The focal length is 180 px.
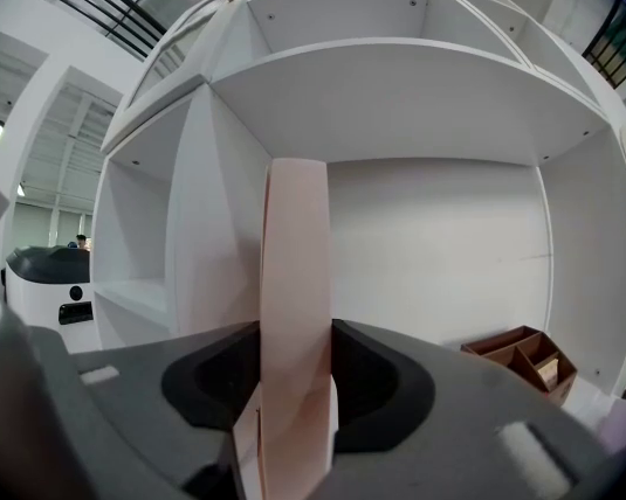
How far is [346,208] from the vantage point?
37.9cm

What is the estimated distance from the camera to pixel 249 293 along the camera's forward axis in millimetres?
237

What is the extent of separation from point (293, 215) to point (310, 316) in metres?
0.056

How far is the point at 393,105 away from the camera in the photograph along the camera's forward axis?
183 millimetres

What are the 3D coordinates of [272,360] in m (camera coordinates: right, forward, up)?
(-0.021, 0.087, -0.060)

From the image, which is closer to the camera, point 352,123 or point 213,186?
point 213,186

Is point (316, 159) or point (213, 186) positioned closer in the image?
point (213, 186)

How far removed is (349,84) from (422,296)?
0.391 metres

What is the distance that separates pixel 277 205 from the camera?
0.316 feet

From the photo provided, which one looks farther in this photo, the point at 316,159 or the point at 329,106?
the point at 316,159

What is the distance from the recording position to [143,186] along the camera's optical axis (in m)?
0.267

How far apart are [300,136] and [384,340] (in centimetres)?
29.5

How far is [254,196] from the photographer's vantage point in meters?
0.252

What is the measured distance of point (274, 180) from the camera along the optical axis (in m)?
0.098

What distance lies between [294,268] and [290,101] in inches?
8.42

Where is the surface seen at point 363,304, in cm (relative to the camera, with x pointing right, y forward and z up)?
(10.8, 37.0, -11.7)

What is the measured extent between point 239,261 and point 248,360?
15.5 cm

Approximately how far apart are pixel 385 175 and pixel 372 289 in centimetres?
24.8

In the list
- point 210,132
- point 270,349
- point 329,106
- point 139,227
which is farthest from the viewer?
point 139,227

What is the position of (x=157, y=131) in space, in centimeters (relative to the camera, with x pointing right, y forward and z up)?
(-22.1, 16.5, 16.7)

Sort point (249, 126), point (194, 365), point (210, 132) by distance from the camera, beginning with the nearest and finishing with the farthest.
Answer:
point (194, 365) < point (210, 132) < point (249, 126)

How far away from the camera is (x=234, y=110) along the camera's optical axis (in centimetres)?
18.0

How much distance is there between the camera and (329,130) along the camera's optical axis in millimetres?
242
